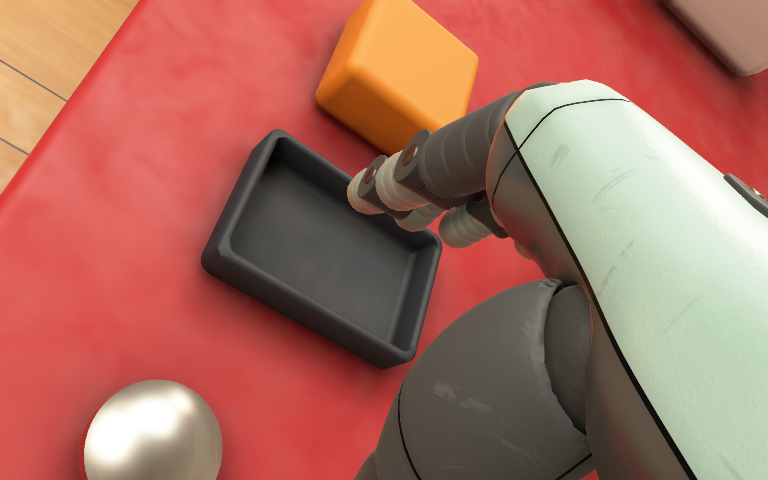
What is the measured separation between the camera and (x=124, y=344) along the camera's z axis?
0.337 meters

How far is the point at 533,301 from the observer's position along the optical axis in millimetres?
101

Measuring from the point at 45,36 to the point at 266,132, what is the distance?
3.100 ft

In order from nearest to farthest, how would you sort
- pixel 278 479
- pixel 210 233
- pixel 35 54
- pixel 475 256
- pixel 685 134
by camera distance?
pixel 278 479, pixel 210 233, pixel 475 256, pixel 685 134, pixel 35 54

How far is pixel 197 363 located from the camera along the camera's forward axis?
355mm

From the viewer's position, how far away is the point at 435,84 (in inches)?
18.02

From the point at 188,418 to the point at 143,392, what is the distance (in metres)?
0.022

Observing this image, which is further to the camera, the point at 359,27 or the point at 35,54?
the point at 35,54

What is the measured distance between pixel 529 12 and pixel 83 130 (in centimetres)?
43.6

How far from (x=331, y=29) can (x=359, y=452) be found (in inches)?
11.11

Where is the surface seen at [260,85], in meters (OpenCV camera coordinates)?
(-0.076, -0.095, 0.437)

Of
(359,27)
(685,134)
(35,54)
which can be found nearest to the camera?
(359,27)

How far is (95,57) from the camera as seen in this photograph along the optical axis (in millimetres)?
1225

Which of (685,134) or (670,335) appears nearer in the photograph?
(670,335)

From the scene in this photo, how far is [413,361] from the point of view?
436 mm

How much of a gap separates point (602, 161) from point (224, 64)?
1.168 ft

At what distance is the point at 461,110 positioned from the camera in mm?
465

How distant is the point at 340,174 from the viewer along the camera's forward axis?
415 millimetres

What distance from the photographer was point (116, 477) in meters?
0.286

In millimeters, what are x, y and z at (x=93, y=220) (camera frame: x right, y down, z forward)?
(-143, -10, 348)

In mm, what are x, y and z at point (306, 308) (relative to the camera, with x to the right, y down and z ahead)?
(-41, 36, 374)
